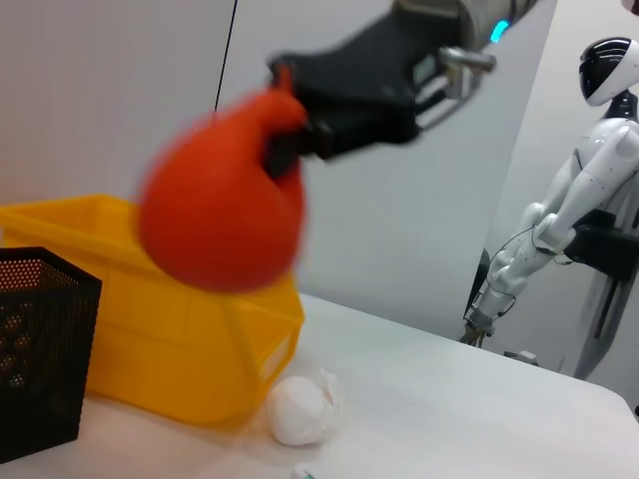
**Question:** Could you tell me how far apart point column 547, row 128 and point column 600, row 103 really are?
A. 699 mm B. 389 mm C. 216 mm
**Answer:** B

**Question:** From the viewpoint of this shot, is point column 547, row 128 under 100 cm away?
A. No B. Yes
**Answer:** A

